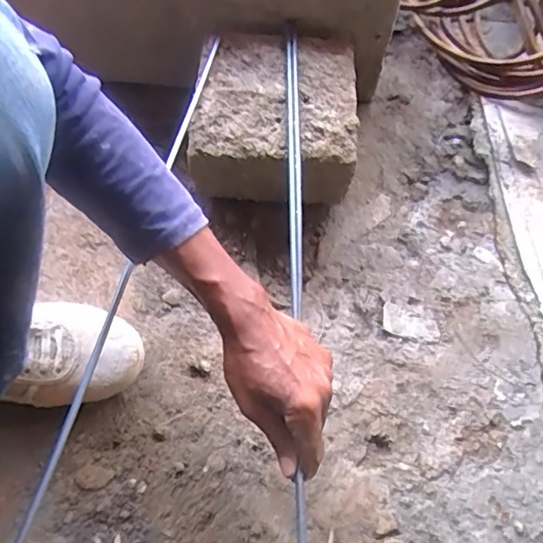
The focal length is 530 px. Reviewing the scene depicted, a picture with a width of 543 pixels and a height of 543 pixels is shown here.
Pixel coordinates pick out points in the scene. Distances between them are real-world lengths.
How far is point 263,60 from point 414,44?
1.199 feet

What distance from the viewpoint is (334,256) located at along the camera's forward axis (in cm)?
68.5

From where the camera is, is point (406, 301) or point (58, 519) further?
point (406, 301)

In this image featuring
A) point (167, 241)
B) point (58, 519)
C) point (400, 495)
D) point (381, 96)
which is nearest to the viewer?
point (167, 241)

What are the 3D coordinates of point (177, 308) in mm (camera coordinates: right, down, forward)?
(-112, 45, 631)

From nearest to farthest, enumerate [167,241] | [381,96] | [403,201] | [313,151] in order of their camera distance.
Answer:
[167,241] < [313,151] < [403,201] < [381,96]

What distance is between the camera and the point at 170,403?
1.890 ft

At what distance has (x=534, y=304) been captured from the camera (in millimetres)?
623

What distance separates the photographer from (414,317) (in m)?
0.629

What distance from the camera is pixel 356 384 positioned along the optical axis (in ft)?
1.989

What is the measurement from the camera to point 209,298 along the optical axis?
0.443m

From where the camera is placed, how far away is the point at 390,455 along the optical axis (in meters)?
0.561

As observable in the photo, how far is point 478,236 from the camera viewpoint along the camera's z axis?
68.4cm

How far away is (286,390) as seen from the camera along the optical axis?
43.6cm

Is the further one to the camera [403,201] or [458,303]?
[403,201]

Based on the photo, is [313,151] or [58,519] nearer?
[58,519]

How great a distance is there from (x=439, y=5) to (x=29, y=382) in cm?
71.8

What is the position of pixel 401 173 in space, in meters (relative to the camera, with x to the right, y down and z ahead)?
(0.183, -0.137, 0.745)

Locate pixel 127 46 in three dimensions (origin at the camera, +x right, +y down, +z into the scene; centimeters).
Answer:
(-20.3, -31.7, 73.6)

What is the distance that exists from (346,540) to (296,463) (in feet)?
0.438

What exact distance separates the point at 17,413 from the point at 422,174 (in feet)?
1.928

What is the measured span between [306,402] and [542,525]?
0.925ft

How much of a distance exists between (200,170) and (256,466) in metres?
0.345
